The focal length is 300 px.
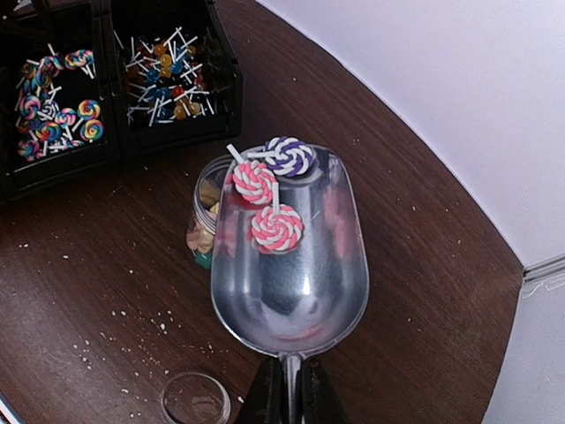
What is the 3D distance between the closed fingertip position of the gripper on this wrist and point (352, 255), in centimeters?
4.7

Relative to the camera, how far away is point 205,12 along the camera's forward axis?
0.900ft

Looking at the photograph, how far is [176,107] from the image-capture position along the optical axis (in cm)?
29.4

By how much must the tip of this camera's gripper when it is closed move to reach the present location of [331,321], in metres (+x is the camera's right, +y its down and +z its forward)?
(0.013, -0.016, 0.004)

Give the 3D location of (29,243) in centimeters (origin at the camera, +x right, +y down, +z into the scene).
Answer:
(-26.6, 3.4, 22.8)

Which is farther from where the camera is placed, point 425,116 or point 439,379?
point 425,116

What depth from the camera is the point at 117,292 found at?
0.25 metres

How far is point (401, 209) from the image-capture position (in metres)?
0.43

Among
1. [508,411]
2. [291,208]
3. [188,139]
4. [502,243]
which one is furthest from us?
[502,243]

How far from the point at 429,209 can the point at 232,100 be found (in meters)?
0.35

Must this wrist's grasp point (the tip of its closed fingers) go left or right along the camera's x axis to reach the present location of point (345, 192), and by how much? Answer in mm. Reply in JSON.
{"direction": "right", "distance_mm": 24}

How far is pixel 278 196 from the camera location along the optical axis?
13.5cm

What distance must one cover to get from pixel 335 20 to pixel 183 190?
44.5cm

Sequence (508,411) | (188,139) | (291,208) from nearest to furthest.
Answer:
1. (291,208)
2. (188,139)
3. (508,411)

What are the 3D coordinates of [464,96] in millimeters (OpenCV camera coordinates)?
(314, -200, 439)

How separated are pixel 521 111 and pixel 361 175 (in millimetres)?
318

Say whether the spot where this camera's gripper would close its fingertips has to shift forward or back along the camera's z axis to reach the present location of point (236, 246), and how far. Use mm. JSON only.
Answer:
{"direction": "forward", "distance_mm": 22}

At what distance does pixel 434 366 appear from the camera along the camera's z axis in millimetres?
340

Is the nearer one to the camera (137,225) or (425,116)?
(137,225)

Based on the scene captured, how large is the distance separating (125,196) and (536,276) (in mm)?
797

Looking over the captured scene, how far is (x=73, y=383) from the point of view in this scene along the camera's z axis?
0.644ft

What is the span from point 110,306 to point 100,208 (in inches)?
4.05

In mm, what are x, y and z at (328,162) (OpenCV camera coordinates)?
(20, -23, 142)

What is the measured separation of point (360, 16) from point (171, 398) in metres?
0.64

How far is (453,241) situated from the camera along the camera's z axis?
0.45 m

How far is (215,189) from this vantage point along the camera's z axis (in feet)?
0.72

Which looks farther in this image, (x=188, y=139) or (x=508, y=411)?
(x=508, y=411)
